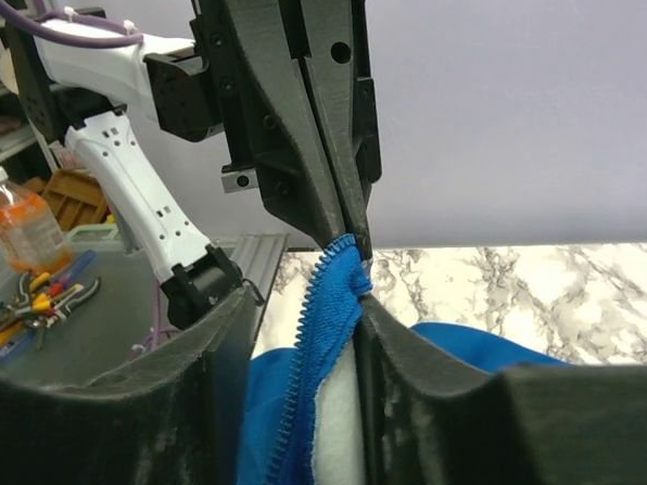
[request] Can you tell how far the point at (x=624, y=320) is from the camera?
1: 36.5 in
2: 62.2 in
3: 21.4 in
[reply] 3: 21.4 in
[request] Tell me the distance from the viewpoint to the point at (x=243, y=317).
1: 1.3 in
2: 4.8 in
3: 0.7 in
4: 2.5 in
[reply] 2: 4.8 in
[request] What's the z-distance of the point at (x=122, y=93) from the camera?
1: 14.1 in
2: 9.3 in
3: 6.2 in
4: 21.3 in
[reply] 1: 14.1 in
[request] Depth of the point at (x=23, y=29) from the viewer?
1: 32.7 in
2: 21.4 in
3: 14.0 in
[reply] 3: 14.0 in
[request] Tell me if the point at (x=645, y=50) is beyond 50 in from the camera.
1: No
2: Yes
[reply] 1: No
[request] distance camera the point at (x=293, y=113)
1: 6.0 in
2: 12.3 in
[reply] 1: 6.0 in
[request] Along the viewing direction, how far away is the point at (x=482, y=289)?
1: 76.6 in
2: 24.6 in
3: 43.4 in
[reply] 2: 24.6 in
